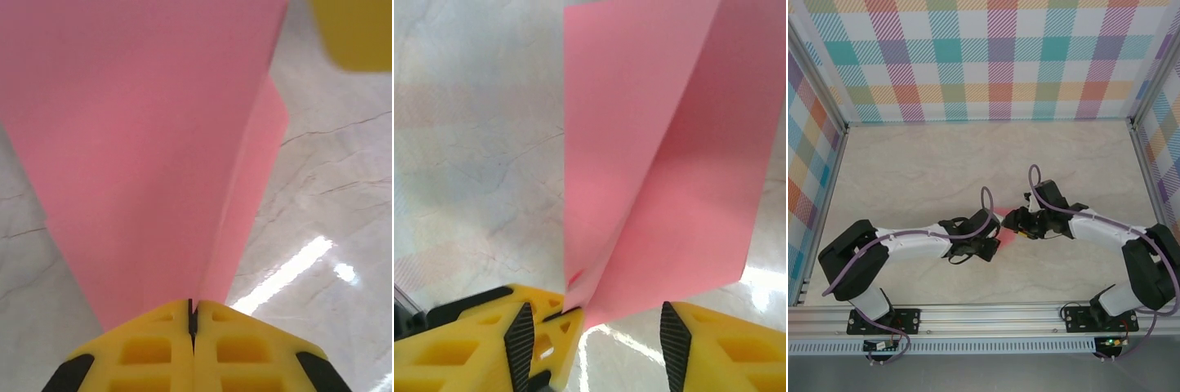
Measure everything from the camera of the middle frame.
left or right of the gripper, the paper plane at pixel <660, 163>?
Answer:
That's right.
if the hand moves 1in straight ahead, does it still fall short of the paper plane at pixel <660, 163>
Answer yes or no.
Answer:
yes
